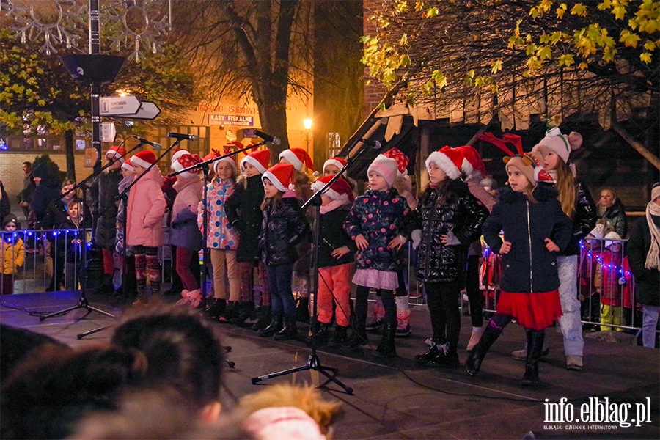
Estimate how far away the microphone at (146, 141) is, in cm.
960.9
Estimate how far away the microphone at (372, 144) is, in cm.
649.6
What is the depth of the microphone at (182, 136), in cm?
876.6
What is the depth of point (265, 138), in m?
7.527
